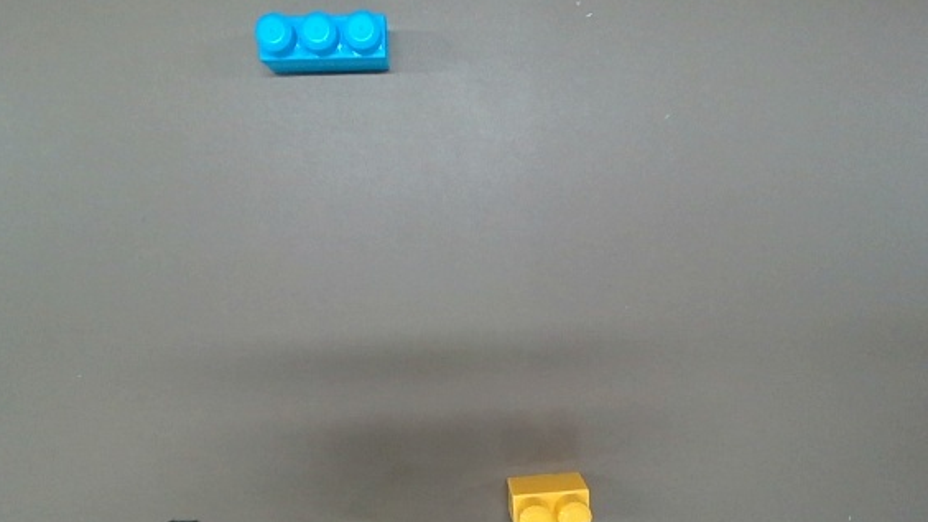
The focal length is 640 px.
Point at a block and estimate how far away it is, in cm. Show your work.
Position in the image: (316, 41)
Endpoints: (257, 44), (387, 40)
Size in pixels = sqrt((387 - 257)^2 + (44 - 40)^2) = 130 px
True size ≈ 9.4 cm
Distance from the camera = focal length * true size / size in pixels = 640 * 9.4 / 130 = 46.3 cm
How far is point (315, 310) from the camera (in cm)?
53.1
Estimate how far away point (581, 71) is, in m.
0.506
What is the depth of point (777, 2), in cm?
50.0
